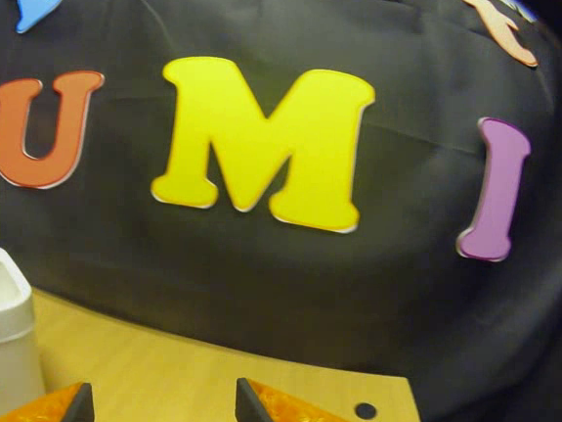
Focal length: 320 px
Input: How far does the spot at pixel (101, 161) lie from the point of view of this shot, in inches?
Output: about 20.3 in
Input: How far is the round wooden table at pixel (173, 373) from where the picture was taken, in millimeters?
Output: about 495 mm
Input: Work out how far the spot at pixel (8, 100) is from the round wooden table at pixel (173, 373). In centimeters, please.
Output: about 81.6 cm
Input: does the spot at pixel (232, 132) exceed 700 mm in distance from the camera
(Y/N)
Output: N
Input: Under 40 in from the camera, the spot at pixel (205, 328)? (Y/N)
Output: Y
